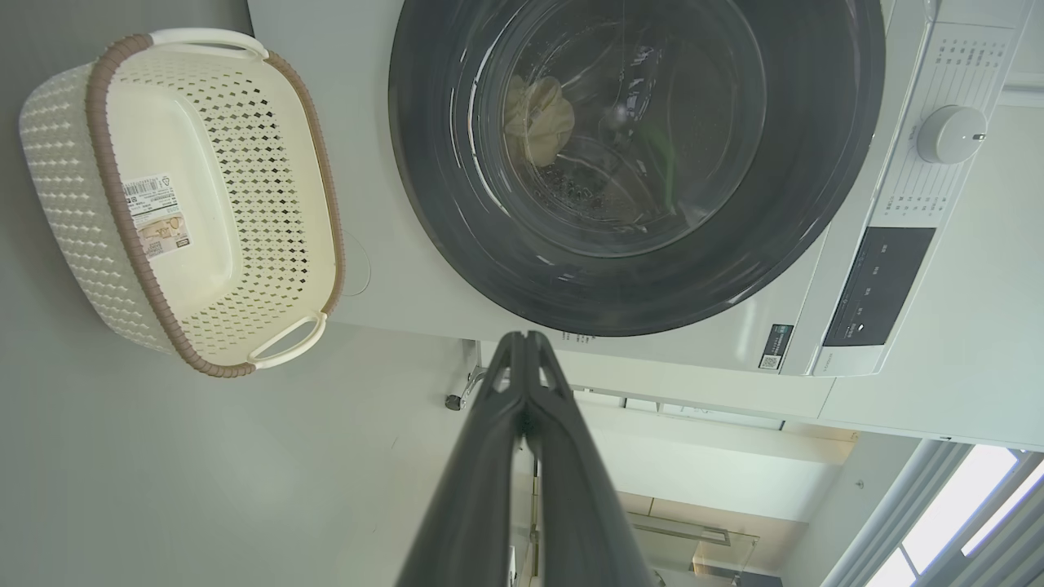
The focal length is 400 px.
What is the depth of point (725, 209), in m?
0.430
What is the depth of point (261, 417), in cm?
55.2
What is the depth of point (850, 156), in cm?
36.3
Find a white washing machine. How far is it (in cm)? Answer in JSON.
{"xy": [650, 178], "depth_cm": 45.6}
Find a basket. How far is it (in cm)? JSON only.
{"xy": [172, 137], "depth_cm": 39.4}
